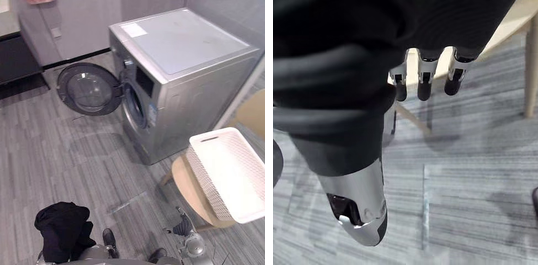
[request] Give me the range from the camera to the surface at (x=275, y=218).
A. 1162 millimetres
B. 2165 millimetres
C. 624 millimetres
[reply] A
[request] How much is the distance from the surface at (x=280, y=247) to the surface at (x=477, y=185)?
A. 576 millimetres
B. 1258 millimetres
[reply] B
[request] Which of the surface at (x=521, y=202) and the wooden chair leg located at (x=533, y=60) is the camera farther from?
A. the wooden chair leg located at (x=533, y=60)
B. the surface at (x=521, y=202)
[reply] B
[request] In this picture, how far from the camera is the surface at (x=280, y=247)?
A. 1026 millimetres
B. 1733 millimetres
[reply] A
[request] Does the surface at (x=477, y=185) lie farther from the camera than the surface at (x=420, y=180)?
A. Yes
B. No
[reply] B
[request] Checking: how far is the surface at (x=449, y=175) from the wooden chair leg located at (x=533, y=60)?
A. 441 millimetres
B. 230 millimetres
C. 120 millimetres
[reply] A
